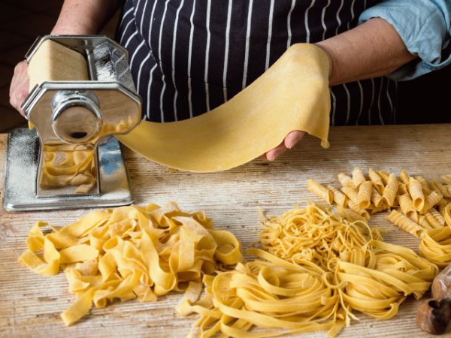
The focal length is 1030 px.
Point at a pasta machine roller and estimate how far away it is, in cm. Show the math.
Position in the image: (74, 131)
Edges: (48, 208), (107, 38)
Size in the image = √((107 - 48)² + (208 - 38)²) = 180 px
Physical size ≈ 20.2 cm
Depth = focal length × physical size / size in the image = 1030 × 20.2 / 180 = 115.6 cm
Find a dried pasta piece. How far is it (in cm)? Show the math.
Position in the image: (406, 224)
Edges: (389, 214), (425, 234)
Size in the image = √((425 - 389)² + (234 - 214)²) = 41 px
Physical size ≈ 4.7 cm
Depth = focal length × physical size / size in the image = 1030 × 4.7 / 41 = 118.1 cm
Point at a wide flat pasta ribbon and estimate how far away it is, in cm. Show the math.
Position in the image: (246, 117)
Edges: (151, 159), (327, 82)
Size in the image = √((327 - 151)² + (159 - 82)²) = 192 px
Physical size ≈ 23.1 cm
Depth = focal length × physical size / size in the image = 1030 × 23.1 / 192 = 123.9 cm
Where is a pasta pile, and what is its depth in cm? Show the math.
Position in the image: (130, 254)
Edges: (22, 263), (238, 245)
Size in the image = √((238 - 22)² + (263 - 245)²) = 217 px
Physical size ≈ 22.5 cm
Depth = focal length × physical size / size in the image = 1030 × 22.5 / 217 = 106.8 cm
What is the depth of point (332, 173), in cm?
127.7
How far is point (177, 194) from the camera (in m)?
1.205
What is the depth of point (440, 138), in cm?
138.9
